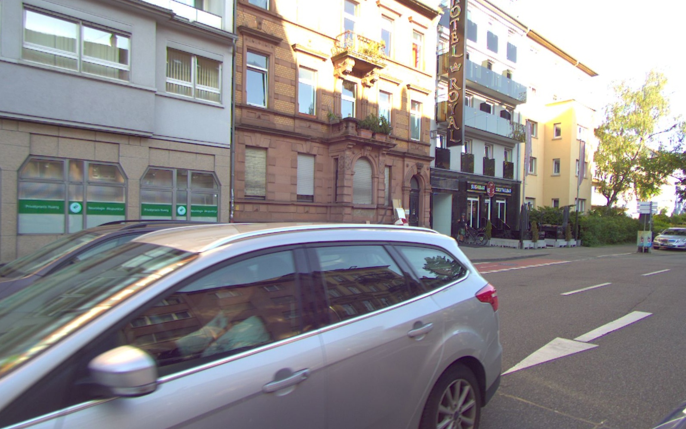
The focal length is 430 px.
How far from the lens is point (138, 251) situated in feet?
6.73

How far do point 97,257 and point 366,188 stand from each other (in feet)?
61.0

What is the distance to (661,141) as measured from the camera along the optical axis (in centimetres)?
3737

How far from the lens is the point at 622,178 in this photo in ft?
126

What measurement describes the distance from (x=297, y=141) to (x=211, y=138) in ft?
13.7

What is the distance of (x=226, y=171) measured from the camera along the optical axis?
16.4 m

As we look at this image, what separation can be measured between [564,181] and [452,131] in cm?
1526

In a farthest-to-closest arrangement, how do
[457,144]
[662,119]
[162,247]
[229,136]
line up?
[662,119] > [457,144] > [229,136] > [162,247]

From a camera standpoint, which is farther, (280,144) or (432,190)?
(432,190)

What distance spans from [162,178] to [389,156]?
1190 cm

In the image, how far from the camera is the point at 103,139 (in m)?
13.4

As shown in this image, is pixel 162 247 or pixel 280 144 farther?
pixel 280 144

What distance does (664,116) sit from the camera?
38483 millimetres

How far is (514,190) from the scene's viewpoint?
32.2 meters

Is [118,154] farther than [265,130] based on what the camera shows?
No

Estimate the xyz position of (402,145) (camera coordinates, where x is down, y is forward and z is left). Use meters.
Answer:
(-3.60, 23.56, -3.17)

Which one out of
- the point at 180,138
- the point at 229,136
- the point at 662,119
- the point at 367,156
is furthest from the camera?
the point at 662,119

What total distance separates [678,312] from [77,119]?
15242 millimetres

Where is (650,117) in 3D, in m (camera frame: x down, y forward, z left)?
(-7.08, 33.95, -23.22)

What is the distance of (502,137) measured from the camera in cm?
3060

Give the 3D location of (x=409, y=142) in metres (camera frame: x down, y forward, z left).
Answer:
(-3.82, 24.02, -3.64)

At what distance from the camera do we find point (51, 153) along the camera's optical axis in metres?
12.5

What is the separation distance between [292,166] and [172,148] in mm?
5328
